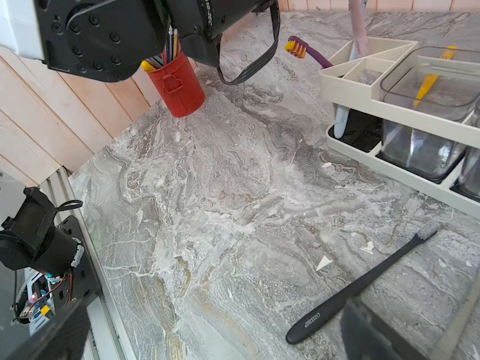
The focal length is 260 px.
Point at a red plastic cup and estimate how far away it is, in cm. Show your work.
Position in the image: (175, 79)
Edge pixels: (166, 65), (194, 111)
Size in pixels = √((194 - 166)² + (111 - 65)²) = 54 px
Physical size ≈ 11.0 cm
Distance from the camera = focal length × physical size / size in pixels = 260 × 11.0 / 54 = 53.0 cm
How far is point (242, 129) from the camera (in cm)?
49.7
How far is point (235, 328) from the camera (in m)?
0.289
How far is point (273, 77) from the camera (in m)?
0.562
